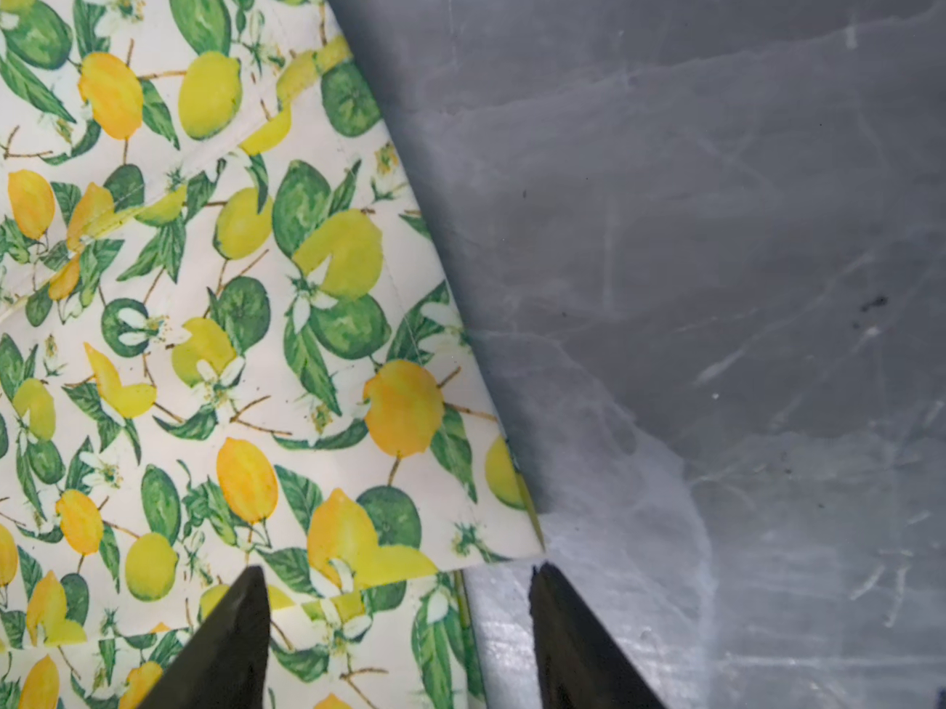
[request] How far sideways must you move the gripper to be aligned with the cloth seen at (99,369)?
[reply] left by 108 mm
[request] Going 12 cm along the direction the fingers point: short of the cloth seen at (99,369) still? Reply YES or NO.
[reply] NO
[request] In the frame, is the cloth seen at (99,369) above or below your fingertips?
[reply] above
